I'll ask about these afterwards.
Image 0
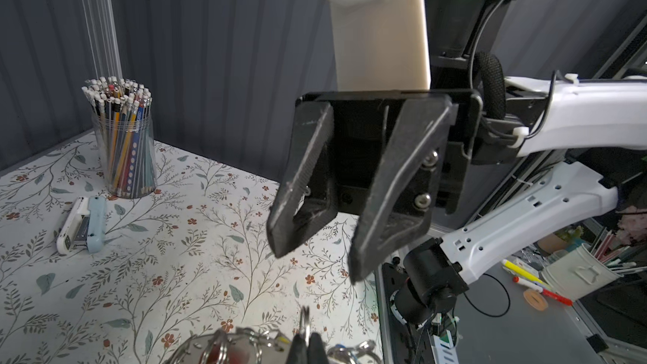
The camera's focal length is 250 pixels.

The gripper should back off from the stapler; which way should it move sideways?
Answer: right
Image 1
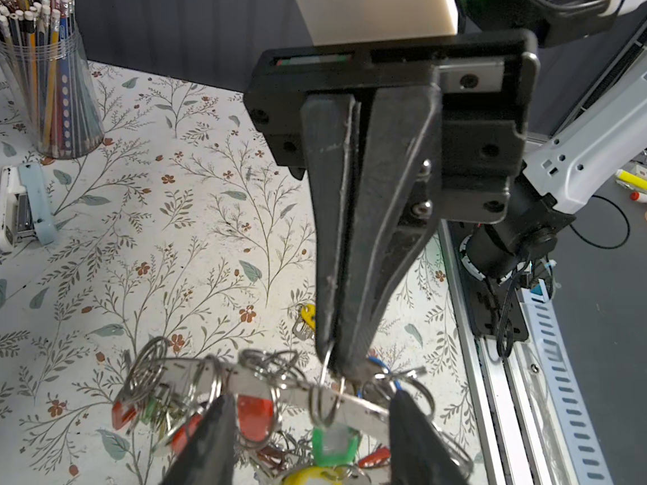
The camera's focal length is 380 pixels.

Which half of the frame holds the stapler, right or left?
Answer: left
